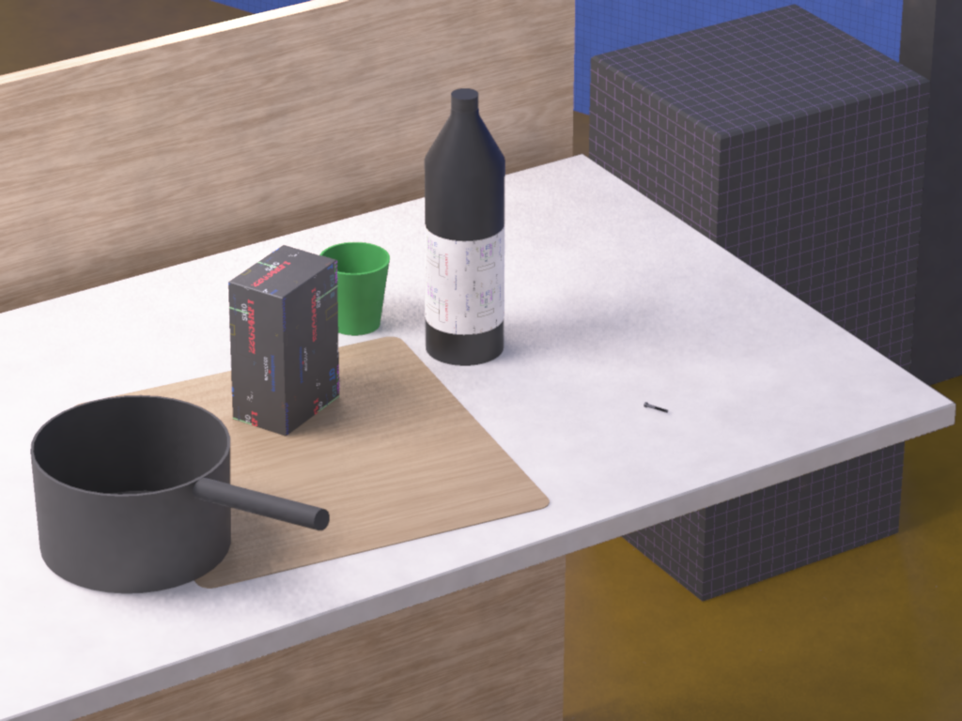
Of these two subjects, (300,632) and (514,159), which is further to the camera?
(514,159)

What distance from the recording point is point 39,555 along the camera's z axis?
3584 mm

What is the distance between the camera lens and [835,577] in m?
5.20

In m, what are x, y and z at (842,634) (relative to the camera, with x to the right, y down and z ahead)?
(0.516, 0.391, 5.070)

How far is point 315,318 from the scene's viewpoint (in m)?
3.78

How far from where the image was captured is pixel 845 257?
500.0 centimetres

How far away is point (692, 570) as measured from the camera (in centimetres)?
513.7

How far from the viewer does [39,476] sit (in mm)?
3506

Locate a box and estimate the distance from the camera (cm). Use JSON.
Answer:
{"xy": [284, 339], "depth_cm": 373.2}

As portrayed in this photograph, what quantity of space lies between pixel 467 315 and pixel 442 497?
291 mm

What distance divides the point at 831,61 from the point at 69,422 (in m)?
1.72

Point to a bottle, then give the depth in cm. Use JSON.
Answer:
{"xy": [464, 238], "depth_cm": 385.3}

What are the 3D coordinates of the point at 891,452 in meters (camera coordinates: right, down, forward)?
(0.603, 0.135, 5.221)

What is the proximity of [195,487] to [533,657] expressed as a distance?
1.37 m

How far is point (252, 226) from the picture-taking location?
13.861 feet

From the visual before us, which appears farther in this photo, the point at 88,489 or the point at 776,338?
the point at 776,338

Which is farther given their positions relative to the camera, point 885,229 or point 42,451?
point 885,229

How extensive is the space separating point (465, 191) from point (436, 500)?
0.36m

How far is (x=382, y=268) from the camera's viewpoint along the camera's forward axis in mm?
3954
